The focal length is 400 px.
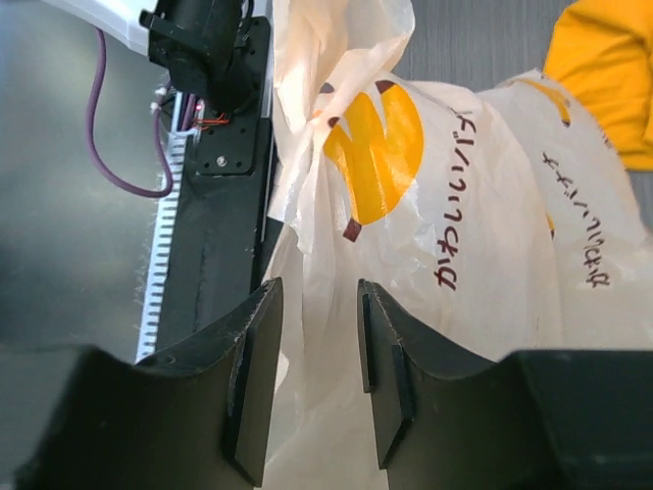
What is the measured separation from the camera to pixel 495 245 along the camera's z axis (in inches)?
6.70

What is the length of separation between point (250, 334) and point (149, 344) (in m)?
0.395

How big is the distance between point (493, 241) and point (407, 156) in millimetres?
55

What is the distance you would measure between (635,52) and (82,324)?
0.639 meters

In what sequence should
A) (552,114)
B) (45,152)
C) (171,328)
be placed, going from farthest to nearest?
(45,152), (171,328), (552,114)

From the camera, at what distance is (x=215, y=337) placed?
87mm

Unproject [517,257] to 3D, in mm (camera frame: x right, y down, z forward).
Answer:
(84, 6, 177)

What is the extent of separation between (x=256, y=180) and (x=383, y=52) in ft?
0.984

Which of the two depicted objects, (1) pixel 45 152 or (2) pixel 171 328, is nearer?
(2) pixel 171 328

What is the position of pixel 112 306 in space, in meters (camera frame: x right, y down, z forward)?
(-0.249, 0.072, 0.458)

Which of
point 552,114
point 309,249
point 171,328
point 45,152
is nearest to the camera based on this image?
point 309,249

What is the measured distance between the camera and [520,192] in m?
0.180

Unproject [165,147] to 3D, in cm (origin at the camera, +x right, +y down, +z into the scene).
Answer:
(-19.7, -11.8, 48.3)

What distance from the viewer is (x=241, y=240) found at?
435mm

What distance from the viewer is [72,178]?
1.674ft

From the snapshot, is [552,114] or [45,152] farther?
[45,152]

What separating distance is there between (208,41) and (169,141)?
177 mm

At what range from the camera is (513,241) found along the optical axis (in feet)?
0.578

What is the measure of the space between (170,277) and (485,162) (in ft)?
1.225

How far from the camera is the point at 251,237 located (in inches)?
17.05

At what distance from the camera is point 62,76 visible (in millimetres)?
551

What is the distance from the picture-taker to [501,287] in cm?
17.0

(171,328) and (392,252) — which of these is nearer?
(392,252)
